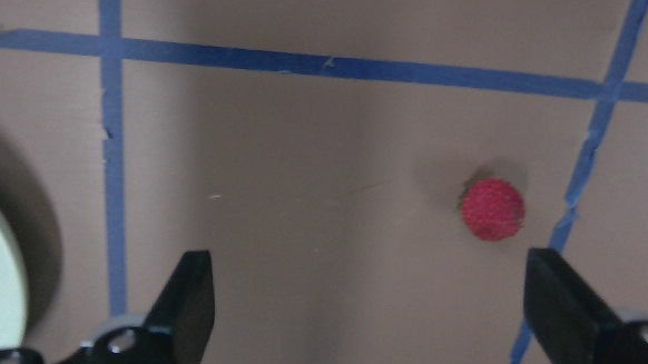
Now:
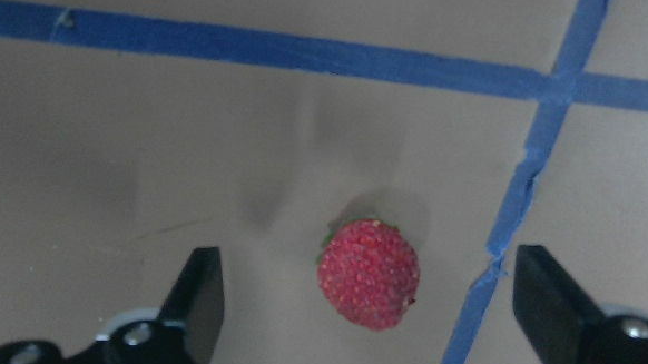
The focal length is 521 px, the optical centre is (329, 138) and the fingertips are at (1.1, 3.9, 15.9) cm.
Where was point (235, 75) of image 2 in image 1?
[417, 90]
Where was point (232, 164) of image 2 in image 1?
[409, 145]
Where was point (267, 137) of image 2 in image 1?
[431, 128]
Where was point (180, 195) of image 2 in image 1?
[377, 165]
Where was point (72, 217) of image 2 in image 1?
[315, 181]
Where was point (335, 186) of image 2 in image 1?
[468, 158]
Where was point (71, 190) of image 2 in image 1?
[318, 164]
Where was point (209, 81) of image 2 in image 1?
[403, 95]
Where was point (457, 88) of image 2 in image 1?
[544, 93]
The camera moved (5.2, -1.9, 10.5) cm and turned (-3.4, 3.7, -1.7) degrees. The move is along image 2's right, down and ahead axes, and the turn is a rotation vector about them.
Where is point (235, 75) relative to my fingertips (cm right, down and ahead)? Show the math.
Match in image 1: (417, 90)
Lens distortion: small
With the camera's turn undone = (417, 90) rotated by (3.4, -3.7, 1.7) degrees = (385, 61)
Parallax in x = 385 - 235 = 150 px
Pixels from centre = 385 - 329 = 56 px
Depth = (focal length * move right - pixels from centre * move ahead) / parallax = (521 * 5.2 - 56 * 10.5) / 150 = (2709.2 - 588) / 150 = 2121.2 / 150 = 14.1 cm
Right of the camera = (x - centre x) * depth / focal length = (235 - 329) * 14.1 / 521 = -2.5 cm
Down from the camera = (y - centre y) * depth / focal length = (75 - 138) * 14.1 / 521 = -1.7 cm
From the fingertips = (right, down, depth) - fingertips = (-2.5, -1.7, 14.1) - (1.1, 3.9, 15.9) = (-3.6, -5.6, -1.8) cm
Would closing now pinch that exact spot? no
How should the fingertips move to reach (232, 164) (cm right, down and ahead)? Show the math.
Match in image 1: (409, 145)
Lens distortion: small
With the camera's turn undone = (409, 145) rotated by (3.4, -3.7, 1.7) degrees = (375, 116)
Parallax in x = 375 - 232 = 143 px
Pixels from centre = 375 - 329 = 46 px
Depth = (focal length * move right - pixels from centre * move ahead) / parallax = (521 * 5.2 - 46 * 10.5) / 143 = (2709.2 - 483) / 143 = 2226.2 / 143 = 15.6 cm
Right of the camera = (x - centre x) * depth / focal length = (232 - 329) * 15.6 / 521 = -2.9 cm
Down from the camera = (y - centre y) * depth / focal length = (164 - 138) * 15.6 / 521 = 0.8 cm
From the fingertips = (right, down, depth) - fingertips = (-2.9, 0.8, 15.6) - (1.1, 3.9, 15.9) = (-4.0, -3.1, -0.3) cm
Would closing now pinch that exact spot? no
